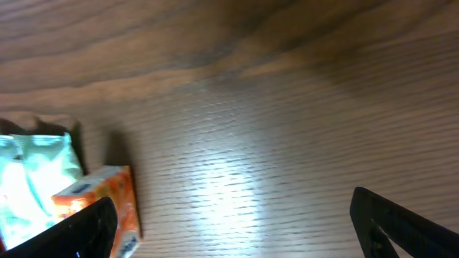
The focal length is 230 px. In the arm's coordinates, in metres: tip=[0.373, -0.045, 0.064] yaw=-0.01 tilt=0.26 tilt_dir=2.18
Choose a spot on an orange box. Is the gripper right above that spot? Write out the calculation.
Orange box: at (109, 183)
Where the gripper would land: (244, 154)
Offset right in the picture ≈ -0.091 m
Offset up in the picture ≈ -0.018 m
Picture right, in the arm's axes = (cos(yaw), sin(yaw)) = (cos(-0.01), sin(-0.01)) = (1.000, -0.010)
Picture up, in the arm's axes = (-sin(yaw), cos(yaw)) = (0.010, 1.000)
Move = offset right × picture right + offset up × picture up = -0.091 × (1.000, -0.010) + (-0.018) × (0.010, 1.000) = (-0.091, -0.017) m
Goal = tip + move = (0.373, -0.045) + (-0.091, -0.017) = (0.282, -0.062) m
Distance to move = √((-0.091)² + (-0.017)²) = 0.093 m
Lined up (within 0.02 m)? 0.093 ≥ 0.02, so no
